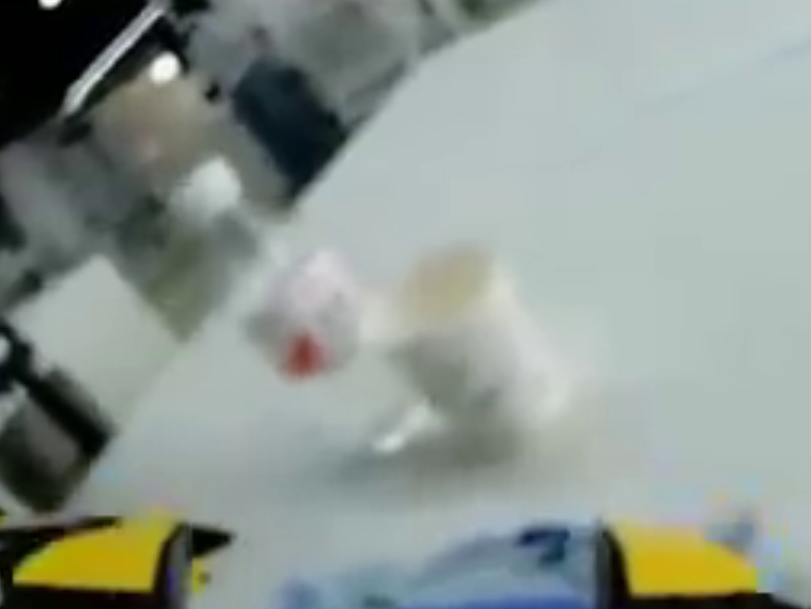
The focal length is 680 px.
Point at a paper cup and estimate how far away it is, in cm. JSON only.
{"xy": [469, 347], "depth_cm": 27.4}
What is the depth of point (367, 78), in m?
2.936
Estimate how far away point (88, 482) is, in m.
0.576
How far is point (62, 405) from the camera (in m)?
0.772
